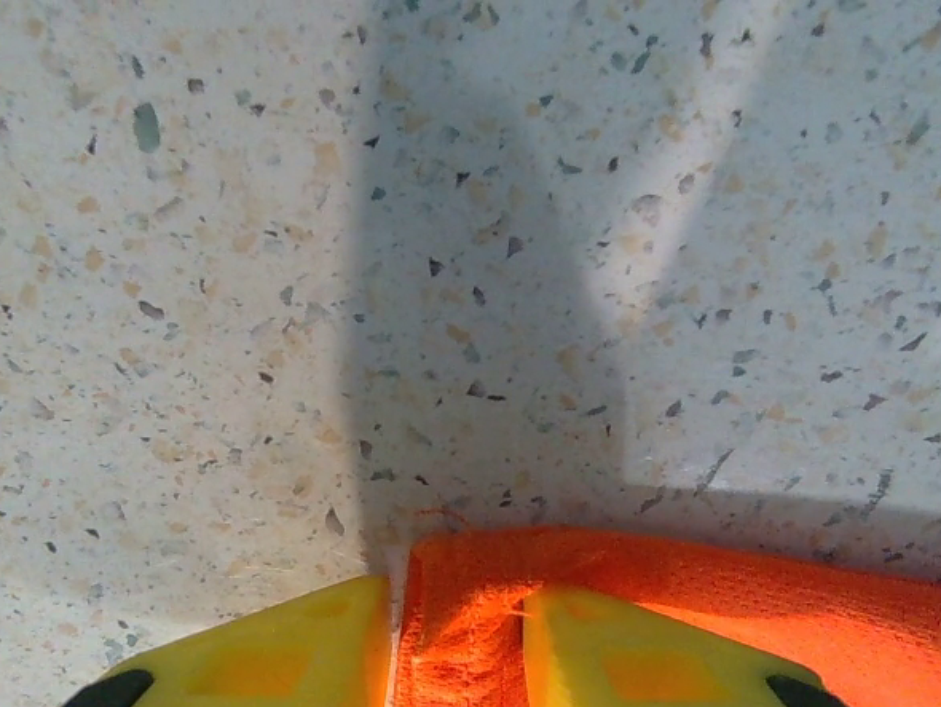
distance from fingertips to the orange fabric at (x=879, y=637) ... 59 millimeters.
